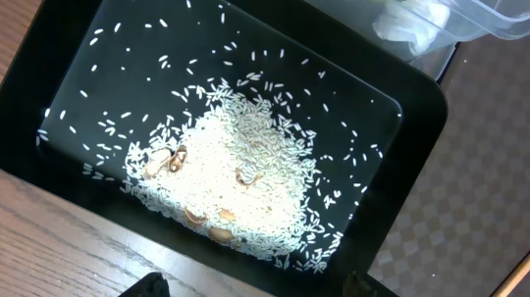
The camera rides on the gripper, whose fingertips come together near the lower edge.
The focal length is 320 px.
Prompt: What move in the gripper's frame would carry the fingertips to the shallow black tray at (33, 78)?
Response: left 5.8 in / up 1.5 in / forward 5.9 in

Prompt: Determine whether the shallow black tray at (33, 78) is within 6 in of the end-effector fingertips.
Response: no

